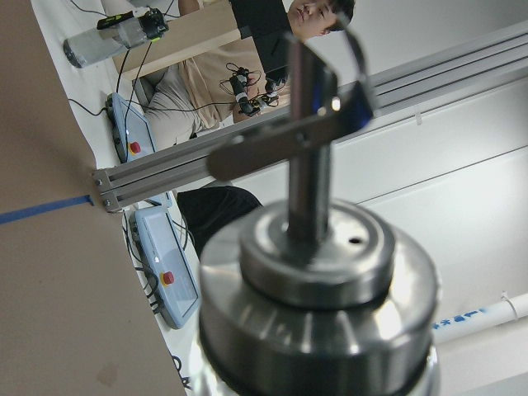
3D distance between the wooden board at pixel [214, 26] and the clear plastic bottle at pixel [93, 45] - 16.7 inches.
